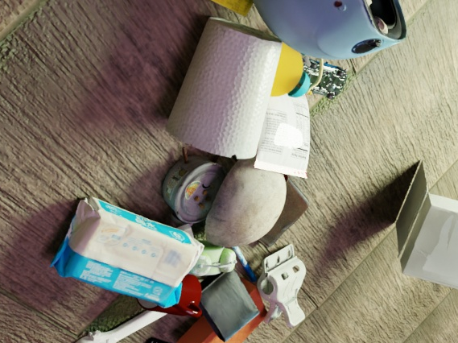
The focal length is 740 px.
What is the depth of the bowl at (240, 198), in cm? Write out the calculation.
Endpoints: (253, 160), (212, 244)
Real size ~ 14.9 cm
Apparent size = sqrt((253 - 212)**2 + (244 - 160)**2) = 93 px
Distance from the camera = focal length * real size / apparent size = 740 * 14.9 / 93 = 118.6 cm
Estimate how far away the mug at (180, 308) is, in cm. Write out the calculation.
Endpoints: (137, 300), (200, 300)
Real size ~ 10.2 cm
Apparent size = 200 - 137 = 63 px
Distance from the camera = focal length * real size / apparent size = 740 * 10.2 / 63 = 119.8 cm
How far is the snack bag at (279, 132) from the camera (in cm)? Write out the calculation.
Endpoints: (288, 95), (280, 173)
Real size ~ 12.3 cm
Apparent size = sqrt((288 - 280)**2 + (173 - 95)**2) = 78 px
Distance from the camera = focal length * real size / apparent size = 740 * 12.3 / 78 = 116.7 cm
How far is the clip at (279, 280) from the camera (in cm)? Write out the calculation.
Endpoints: (292, 244), (289, 327)
Real size ~ 15.6 cm
Apparent size = sqrt((292 - 289)**2 + (327 - 244)**2) = 83 px
Distance from the camera = focal length * real size / apparent size = 740 * 15.6 / 83 = 139.1 cm
